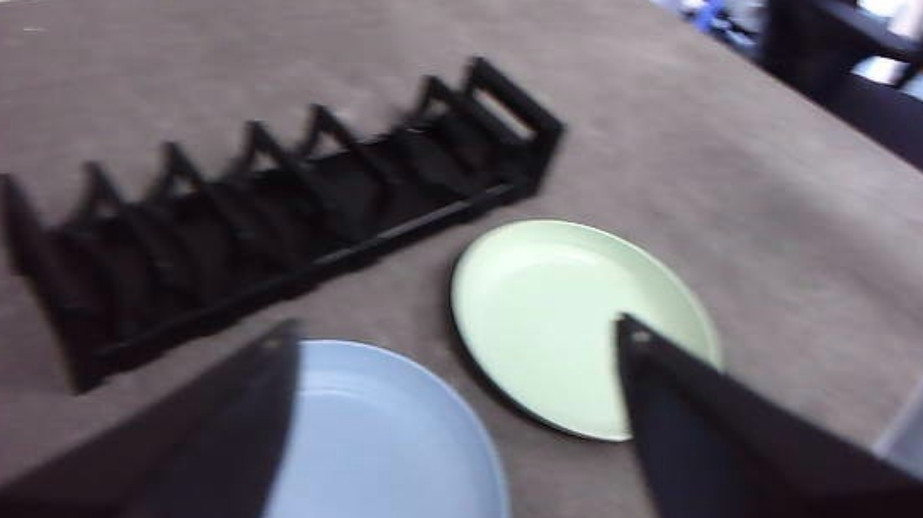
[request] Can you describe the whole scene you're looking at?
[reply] A black slotted rack stands empty on a brownish-grey tabletop, with a light blue plate and a pale green plate lying near it. My two dark gripper fingers reach in from the bottom of the view, and the picture is somewhat blurry. Some dark and bluish clutter shows beyond the table at the top right.
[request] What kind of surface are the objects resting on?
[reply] A brownish-grey tabletop
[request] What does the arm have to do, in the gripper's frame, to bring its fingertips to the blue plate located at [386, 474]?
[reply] 4.2 centimeters left; 24.9 centimeters down; 25.4 centimeters forward
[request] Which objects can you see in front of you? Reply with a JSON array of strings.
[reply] ["black slotted rack", "light blue plate", "pale green plate", "dark gripper fingers"]
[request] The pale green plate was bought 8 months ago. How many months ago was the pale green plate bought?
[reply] The pale green plate was bought 8 months ago.
